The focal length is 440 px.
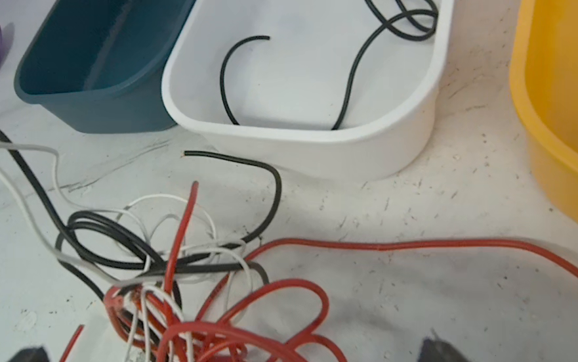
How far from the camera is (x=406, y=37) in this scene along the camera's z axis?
28.6 cm

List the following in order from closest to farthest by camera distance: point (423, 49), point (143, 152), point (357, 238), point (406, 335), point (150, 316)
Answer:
point (150, 316) → point (406, 335) → point (357, 238) → point (423, 49) → point (143, 152)

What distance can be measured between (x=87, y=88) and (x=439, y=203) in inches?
12.37

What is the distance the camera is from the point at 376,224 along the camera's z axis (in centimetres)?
25.2

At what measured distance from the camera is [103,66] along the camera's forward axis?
400 millimetres

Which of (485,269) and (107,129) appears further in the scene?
(107,129)

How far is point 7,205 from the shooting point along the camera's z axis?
1.179 feet

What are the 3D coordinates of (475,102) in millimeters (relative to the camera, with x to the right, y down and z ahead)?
(104, -44, 266)

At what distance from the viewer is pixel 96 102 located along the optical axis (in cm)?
28.8

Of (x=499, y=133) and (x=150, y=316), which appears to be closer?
(x=150, y=316)

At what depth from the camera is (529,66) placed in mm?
199

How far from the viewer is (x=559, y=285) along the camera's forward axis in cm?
21.7

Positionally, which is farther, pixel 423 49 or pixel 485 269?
pixel 423 49

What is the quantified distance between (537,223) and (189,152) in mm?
210

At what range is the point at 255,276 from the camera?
0.855 feet

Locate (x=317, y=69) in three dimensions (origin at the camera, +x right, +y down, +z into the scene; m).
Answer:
(0.019, -0.075, 0.311)

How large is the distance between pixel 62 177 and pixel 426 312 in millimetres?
288

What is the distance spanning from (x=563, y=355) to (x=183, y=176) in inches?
8.77

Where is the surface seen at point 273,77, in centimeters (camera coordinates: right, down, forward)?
(-1.2, -7.2, 32.2)

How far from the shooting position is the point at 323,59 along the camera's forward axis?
314 mm

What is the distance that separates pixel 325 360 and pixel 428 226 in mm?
81

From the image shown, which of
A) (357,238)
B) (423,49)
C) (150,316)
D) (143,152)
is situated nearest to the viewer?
(150,316)

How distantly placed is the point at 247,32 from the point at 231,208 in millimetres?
133
